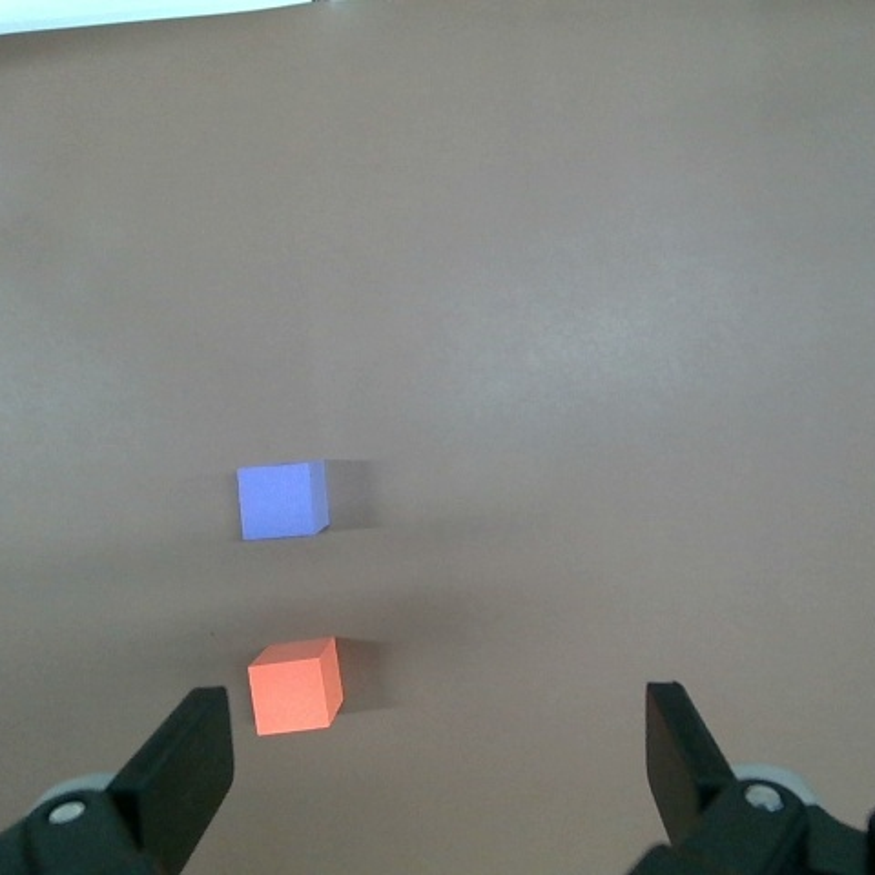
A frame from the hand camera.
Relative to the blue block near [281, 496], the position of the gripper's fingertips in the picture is lower.
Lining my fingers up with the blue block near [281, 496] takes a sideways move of 15.3 centimeters to the left.
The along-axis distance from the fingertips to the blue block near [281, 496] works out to 41.7 centimeters.
